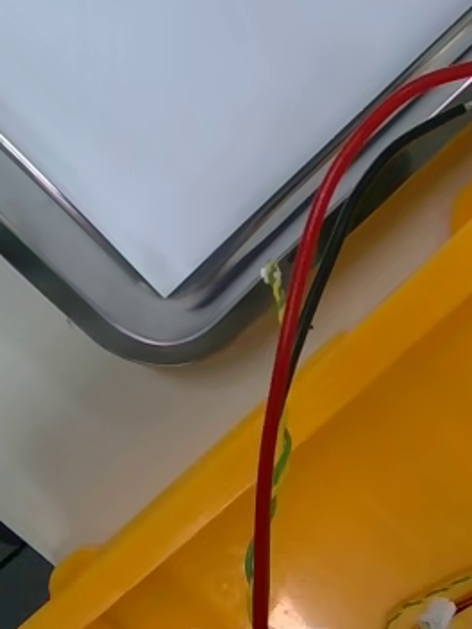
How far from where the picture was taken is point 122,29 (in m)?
0.251

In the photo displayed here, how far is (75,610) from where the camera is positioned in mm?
256

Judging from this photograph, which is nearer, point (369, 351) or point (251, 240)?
point (369, 351)

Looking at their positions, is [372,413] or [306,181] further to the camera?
[372,413]

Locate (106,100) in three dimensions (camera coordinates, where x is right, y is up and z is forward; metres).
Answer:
(-0.047, 0.078, 0.259)

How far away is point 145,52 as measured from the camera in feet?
0.827

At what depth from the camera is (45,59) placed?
25.8 centimetres

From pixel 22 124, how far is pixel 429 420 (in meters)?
0.196

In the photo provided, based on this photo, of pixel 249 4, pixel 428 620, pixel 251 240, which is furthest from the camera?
pixel 428 620

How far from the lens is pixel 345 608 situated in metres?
0.316

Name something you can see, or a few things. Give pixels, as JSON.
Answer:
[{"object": "twisted cable", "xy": [440, 615]}]

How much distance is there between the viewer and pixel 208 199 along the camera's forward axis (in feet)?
0.871

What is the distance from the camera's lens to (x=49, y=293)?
256 millimetres

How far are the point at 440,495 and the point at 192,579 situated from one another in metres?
0.120

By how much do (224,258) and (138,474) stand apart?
10.9 centimetres

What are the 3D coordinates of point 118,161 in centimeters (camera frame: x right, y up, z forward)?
(-4.4, 5.7, 26.6)

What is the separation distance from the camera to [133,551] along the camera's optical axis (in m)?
0.244

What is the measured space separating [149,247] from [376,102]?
0.100 m
